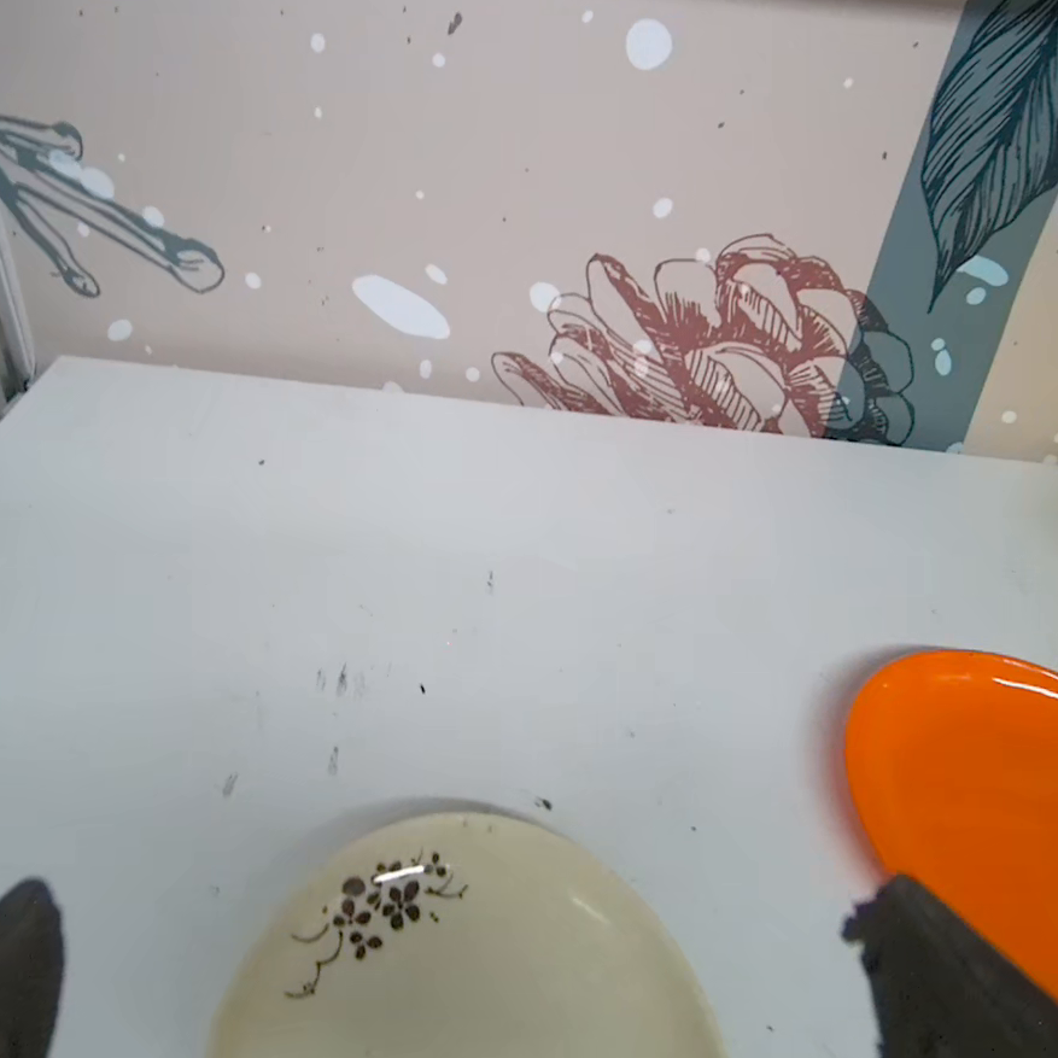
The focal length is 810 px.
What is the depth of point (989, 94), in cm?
42.1
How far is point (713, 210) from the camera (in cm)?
46.5
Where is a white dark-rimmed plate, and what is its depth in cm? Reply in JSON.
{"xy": [506, 1054], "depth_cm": 24.9}
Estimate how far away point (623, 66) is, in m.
0.429
